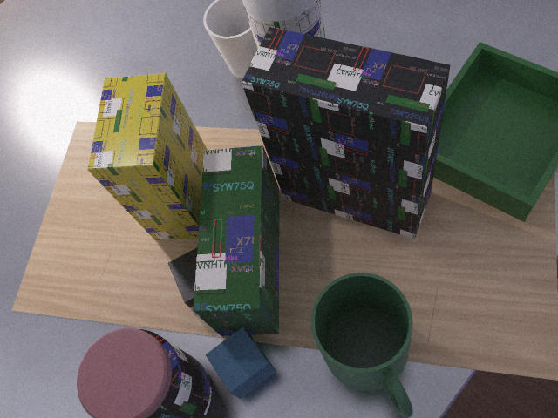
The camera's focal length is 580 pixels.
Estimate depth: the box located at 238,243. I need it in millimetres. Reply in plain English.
In this image, the depth of the box located at 238,243 is roughly 527 mm.
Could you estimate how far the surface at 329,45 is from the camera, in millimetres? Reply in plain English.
Measured from the camera, the surface at 329,45 is 457 mm away.
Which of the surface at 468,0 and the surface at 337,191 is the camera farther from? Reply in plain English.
Comparing how far the surface at 468,0 and the surface at 337,191 are from the camera, the farther is the surface at 468,0.
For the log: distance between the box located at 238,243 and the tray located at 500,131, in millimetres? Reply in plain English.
A string stretched from the box located at 238,243 to the tray located at 500,131 would measure 318 mm.
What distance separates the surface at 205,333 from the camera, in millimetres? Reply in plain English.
The surface at 205,333 has a depth from the camera of 598 mm.
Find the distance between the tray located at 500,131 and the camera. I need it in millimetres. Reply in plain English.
From the viewpoint of this photo, the tray located at 500,131 is 634 mm away.
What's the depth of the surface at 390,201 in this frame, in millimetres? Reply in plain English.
The camera's distance to the surface at 390,201 comes out to 544 mm.
